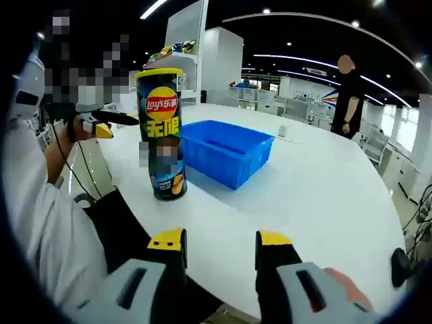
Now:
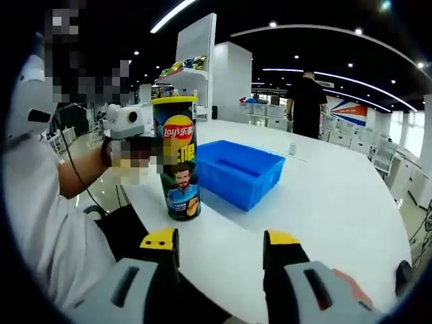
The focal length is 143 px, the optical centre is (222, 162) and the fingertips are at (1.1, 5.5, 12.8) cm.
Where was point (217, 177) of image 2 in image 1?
[203, 155]
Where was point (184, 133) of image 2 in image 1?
[168, 106]
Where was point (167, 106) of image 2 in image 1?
[150, 79]
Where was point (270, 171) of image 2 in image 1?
[258, 148]
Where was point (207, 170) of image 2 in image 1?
[193, 148]
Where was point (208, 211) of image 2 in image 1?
[195, 190]
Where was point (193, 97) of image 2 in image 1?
[178, 69]
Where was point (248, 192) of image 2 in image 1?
[236, 170]
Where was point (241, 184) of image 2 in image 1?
[228, 162]
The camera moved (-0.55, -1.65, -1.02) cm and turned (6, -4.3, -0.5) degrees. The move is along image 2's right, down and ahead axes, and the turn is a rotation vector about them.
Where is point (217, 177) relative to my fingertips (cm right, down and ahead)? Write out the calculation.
Match in image 1: (203, 155)
Lens distortion: small
Corrected for the turn = (203, 155) rotated by (-6, 4.3, 0.5) degrees = (214, 170)
Disparity in y = 170 - 177 = -7 px, too small to triangulate
Depth ≈ 29.4 cm
Right of the camera ≈ -1.2 cm
Down from the camera ≈ 3.2 cm
Offset = (right, down, depth) - fingertips = (-1.2, 3.2, 29.4) - (1.1, 5.5, 12.8) = (-2.3, -2.3, 16.6) cm
Between the fingers? no
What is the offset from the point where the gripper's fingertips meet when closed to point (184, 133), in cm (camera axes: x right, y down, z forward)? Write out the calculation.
Match in image 1: (168, 106)
Lens distortion: too large to triangulate
Depth ≈ 18.2 cm
Right of the camera ≈ -5.1 cm
Down from the camera ≈ -3.8 cm
Offset = (right, down, depth) - fingertips = (-5.1, -3.8, 18.2) - (1.1, 5.5, 12.8) = (-6.2, -9.3, 5.4) cm
Between the fingers? no
